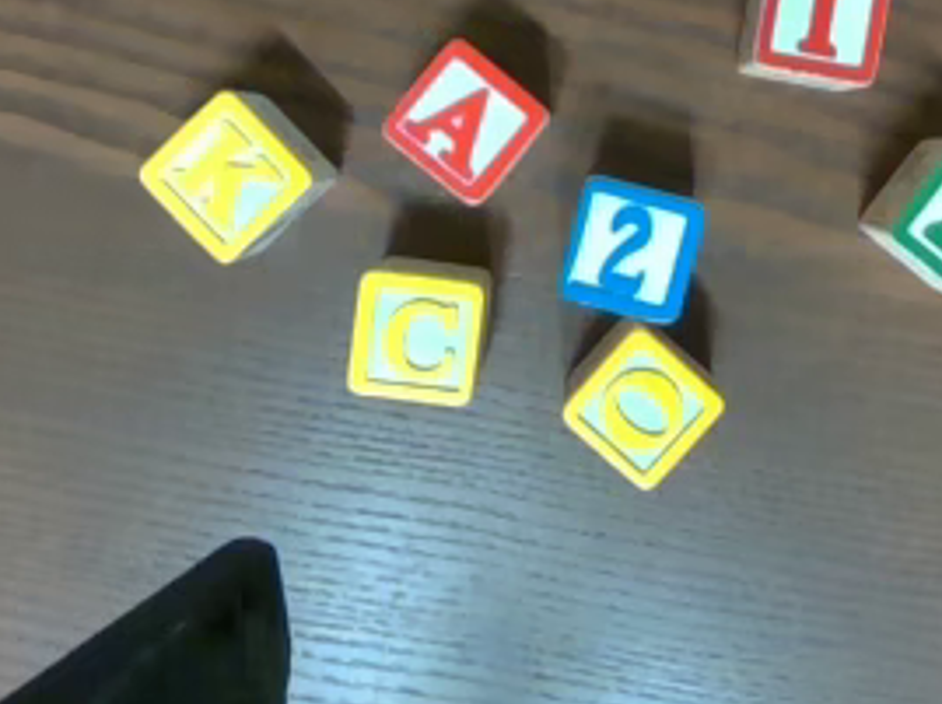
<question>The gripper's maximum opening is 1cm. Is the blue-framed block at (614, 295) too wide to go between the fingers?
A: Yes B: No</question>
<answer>A: Yes</answer>
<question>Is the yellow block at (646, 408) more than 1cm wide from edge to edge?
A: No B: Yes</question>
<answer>B: Yes</answer>
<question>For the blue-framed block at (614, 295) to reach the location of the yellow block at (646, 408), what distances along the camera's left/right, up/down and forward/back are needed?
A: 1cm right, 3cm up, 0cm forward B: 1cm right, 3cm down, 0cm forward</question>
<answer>B: 1cm right, 3cm down, 0cm forward</answer>
